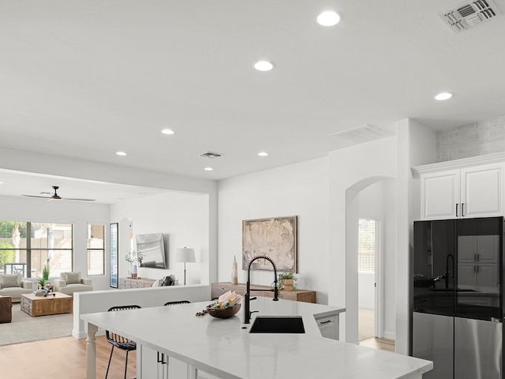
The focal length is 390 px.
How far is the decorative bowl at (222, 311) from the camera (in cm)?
306.2
